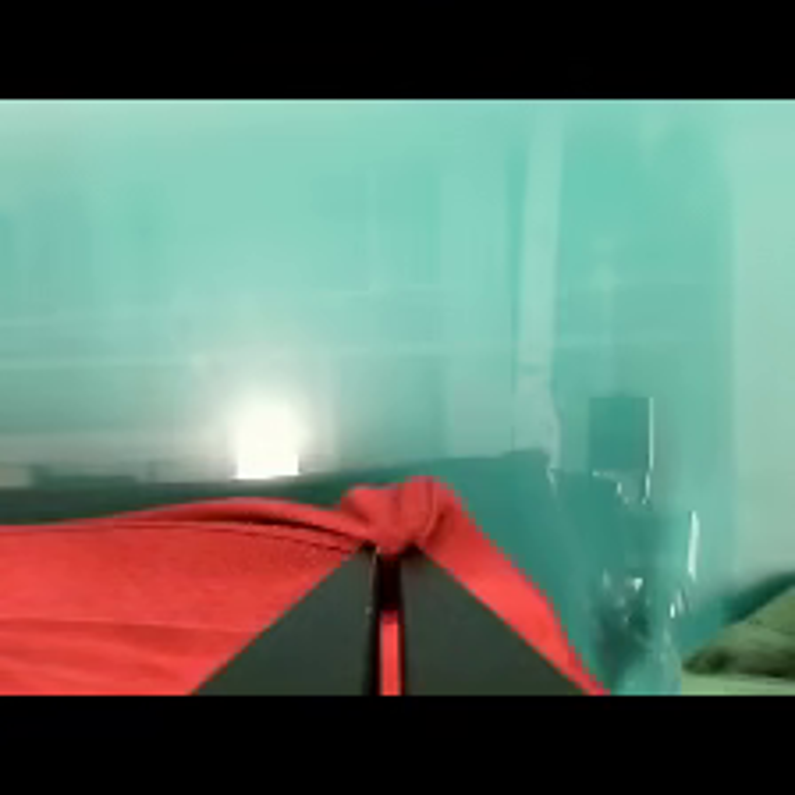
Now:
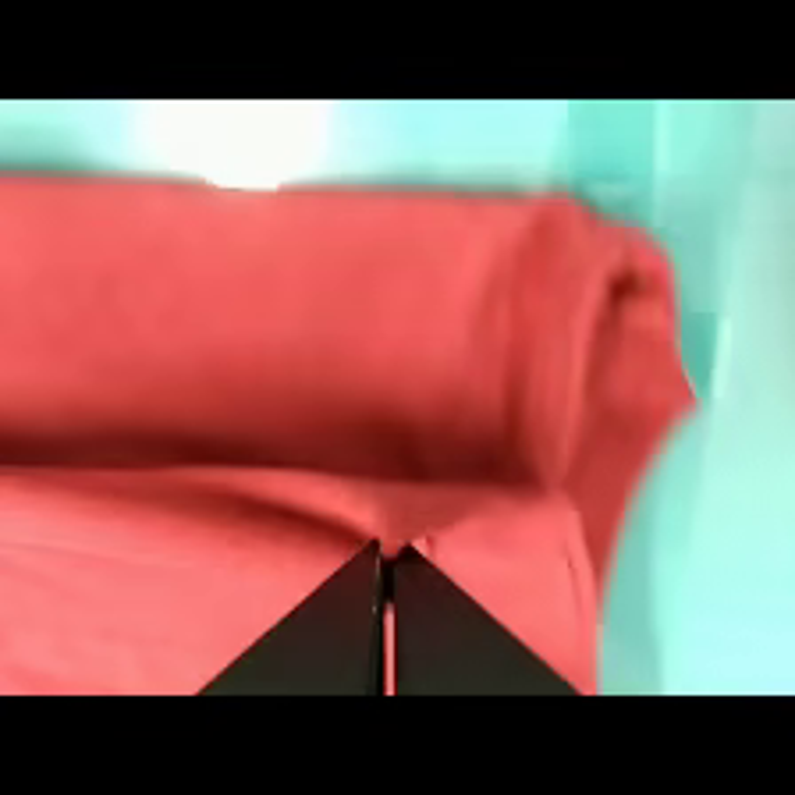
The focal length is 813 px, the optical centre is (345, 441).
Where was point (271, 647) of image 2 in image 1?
on the gripper
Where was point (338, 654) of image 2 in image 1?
on the gripper
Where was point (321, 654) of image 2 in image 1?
on the gripper
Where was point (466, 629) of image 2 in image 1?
on the gripper
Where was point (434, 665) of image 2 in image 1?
on the gripper
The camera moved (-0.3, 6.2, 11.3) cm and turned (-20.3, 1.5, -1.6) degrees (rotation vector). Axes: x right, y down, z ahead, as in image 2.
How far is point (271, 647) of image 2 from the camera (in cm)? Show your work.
Same point in image 1: it moves with the camera, so can't triangulate
Depth by eye ≈ 11.7 cm
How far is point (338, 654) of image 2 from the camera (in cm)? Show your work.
Same point in image 1: it moves with the camera, so can't triangulate
Depth by eye ≈ 11.5 cm
